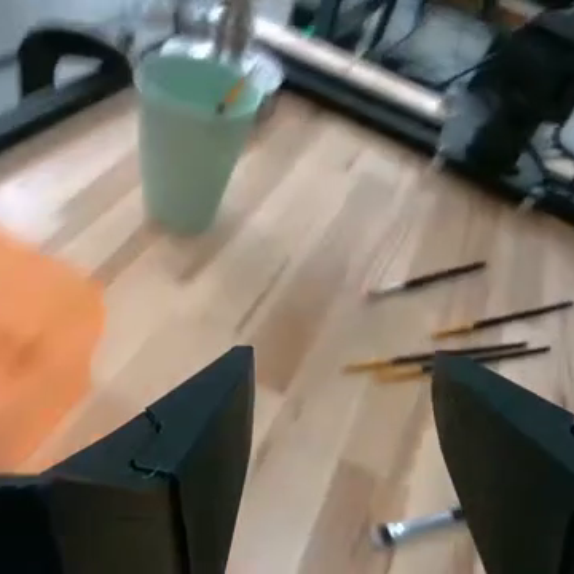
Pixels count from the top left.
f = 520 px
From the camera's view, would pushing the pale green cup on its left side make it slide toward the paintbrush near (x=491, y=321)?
yes
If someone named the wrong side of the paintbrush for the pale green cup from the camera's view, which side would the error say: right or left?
right
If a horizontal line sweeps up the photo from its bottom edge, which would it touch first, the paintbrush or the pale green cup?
the paintbrush
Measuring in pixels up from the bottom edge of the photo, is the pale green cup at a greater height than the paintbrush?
yes
